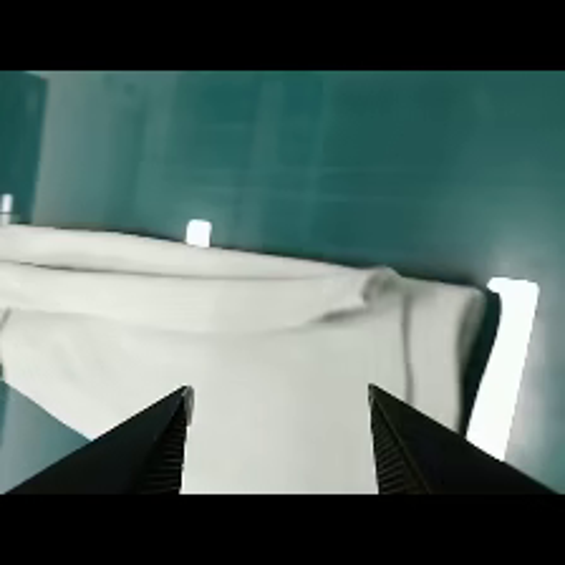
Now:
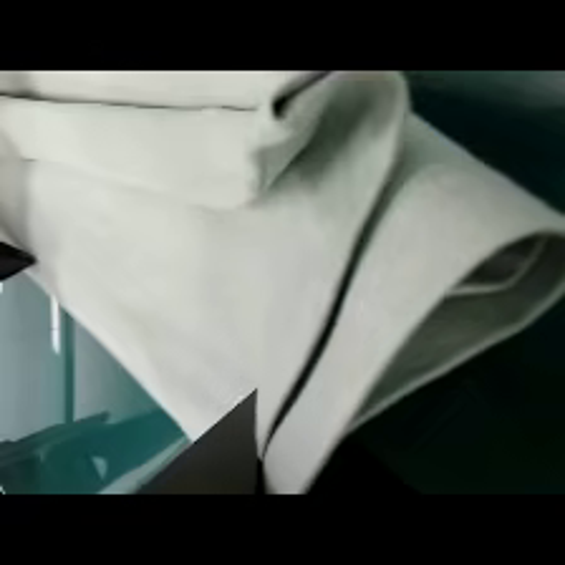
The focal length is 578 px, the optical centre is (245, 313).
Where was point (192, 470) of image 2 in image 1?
on the gripper
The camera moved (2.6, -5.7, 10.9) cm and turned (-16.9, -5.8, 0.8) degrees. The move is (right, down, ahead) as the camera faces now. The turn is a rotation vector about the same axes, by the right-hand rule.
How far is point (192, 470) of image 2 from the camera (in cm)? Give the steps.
Same point in image 1: it moves with the camera, so can't triangulate
Estimated depth ≈ 11.3 cm
